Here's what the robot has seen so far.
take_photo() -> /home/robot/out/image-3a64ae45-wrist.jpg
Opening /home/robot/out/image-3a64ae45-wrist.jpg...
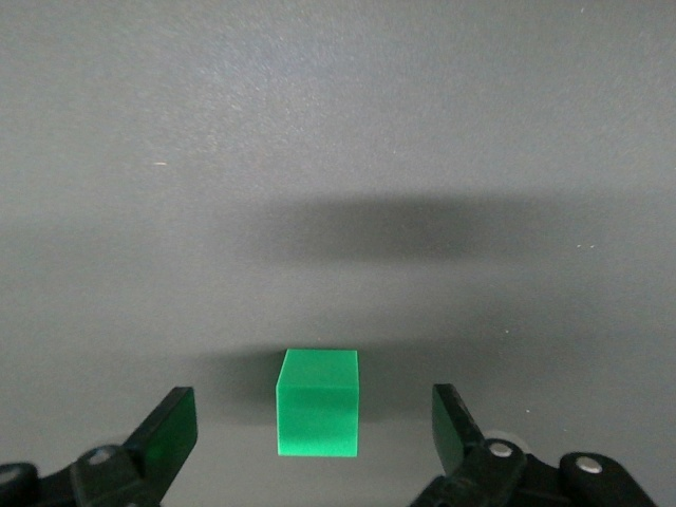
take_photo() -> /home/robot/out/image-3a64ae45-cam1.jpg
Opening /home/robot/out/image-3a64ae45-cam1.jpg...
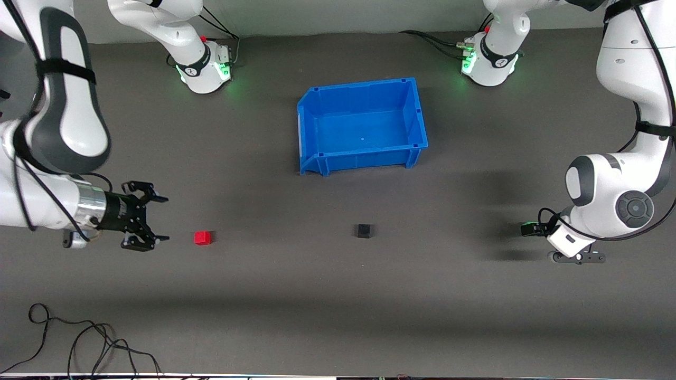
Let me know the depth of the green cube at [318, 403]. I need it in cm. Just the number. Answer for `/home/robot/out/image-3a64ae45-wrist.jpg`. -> 17.1
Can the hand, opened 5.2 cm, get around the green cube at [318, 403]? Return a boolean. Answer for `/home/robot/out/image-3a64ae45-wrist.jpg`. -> true
